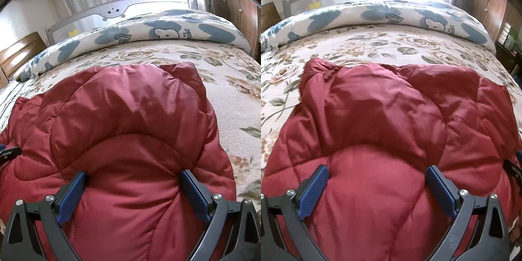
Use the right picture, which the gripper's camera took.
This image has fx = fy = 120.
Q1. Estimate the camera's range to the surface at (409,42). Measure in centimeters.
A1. 41.0 centimeters

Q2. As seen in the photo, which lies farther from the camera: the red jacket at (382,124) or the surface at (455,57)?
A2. the surface at (455,57)

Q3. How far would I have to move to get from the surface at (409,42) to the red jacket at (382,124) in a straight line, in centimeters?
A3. 46.9 centimeters

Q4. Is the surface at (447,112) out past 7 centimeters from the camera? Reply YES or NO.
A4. YES

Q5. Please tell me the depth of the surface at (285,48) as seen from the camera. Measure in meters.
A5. 0.406 meters

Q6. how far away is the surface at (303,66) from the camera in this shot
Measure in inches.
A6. 12.0 inches

